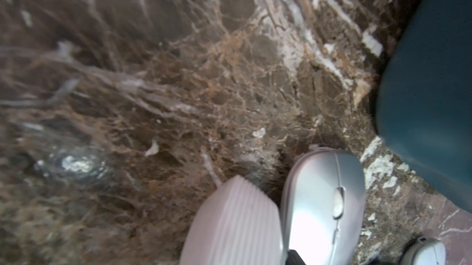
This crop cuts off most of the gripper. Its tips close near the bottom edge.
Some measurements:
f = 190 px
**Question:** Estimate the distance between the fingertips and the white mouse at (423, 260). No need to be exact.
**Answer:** about 8 inches

